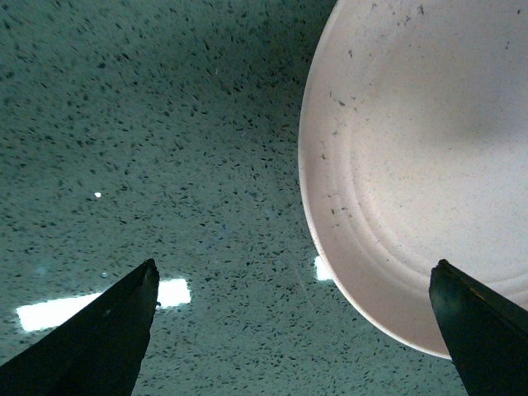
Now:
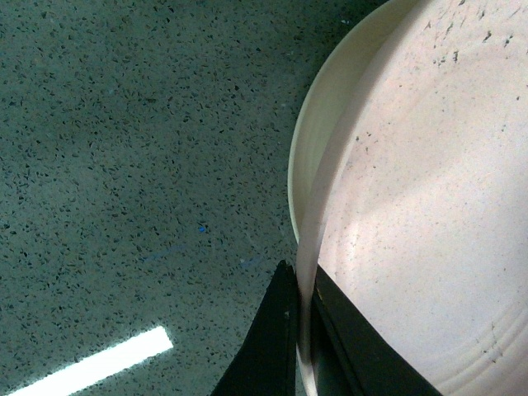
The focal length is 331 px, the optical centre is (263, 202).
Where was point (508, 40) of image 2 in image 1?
out of view
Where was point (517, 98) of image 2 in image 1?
out of view
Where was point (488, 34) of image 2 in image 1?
out of view
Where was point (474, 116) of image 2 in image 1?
out of view
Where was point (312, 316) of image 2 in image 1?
on the gripper
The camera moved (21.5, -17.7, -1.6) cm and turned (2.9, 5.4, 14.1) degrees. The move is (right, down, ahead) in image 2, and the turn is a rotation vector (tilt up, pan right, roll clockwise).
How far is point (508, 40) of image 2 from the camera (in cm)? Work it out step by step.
In image 1: out of view, so can't triangulate
Depth ≈ 11.9 cm
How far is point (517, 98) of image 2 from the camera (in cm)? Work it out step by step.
In image 1: out of view, so can't triangulate
Depth ≈ 12.9 cm
